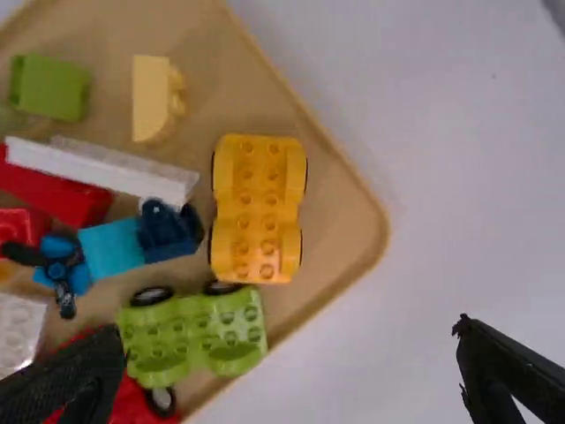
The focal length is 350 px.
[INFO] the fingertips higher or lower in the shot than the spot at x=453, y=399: higher
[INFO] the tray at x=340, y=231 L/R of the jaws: right
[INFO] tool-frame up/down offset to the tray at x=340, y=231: 4.9 cm down
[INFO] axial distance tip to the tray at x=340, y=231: 15.0 cm
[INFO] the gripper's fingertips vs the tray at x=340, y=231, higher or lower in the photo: lower
